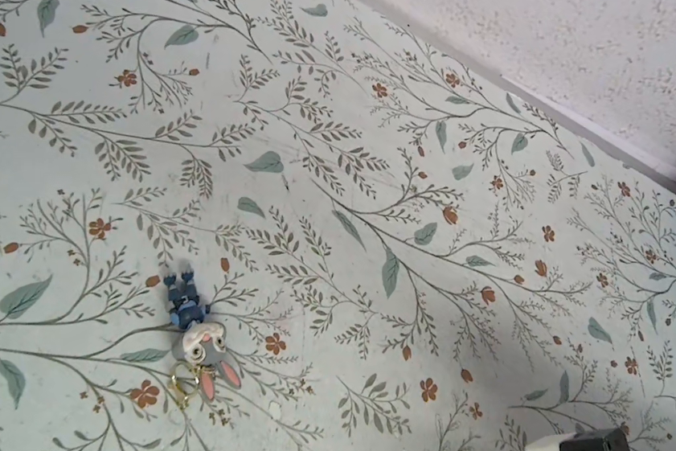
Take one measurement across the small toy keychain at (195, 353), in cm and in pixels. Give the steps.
Actual size ~ 8.4 cm
Endpoints: (169, 274), (211, 400)
Apparent size = sqrt((211 - 169)**2 + (400 - 274)**2) = 133 px
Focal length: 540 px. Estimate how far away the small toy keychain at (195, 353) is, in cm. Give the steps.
Depth = focal length * actual size / apparent size = 540 * 8.4 / 133 = 34.1 cm
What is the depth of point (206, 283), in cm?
37.7
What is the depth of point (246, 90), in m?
0.446
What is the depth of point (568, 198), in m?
0.574
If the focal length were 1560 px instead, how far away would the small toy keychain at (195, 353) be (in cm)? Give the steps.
Depth = focal length * actual size / apparent size = 1560 * 8.4 / 133 = 98.5 cm
